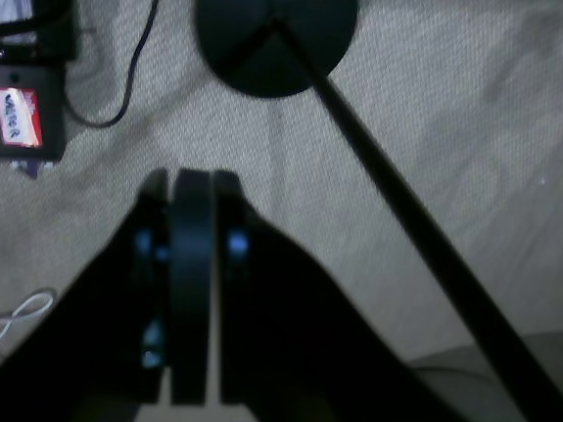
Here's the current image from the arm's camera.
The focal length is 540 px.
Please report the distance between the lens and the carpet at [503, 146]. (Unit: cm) ~51.8 centimetres
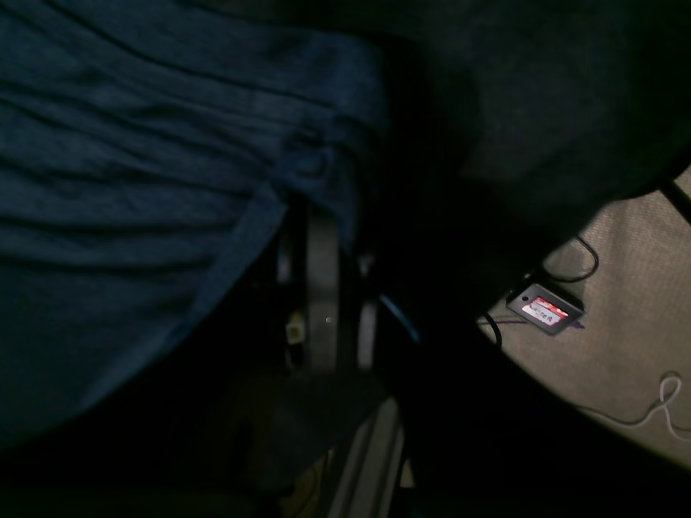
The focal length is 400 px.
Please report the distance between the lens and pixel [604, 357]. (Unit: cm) ~96.9 centimetres
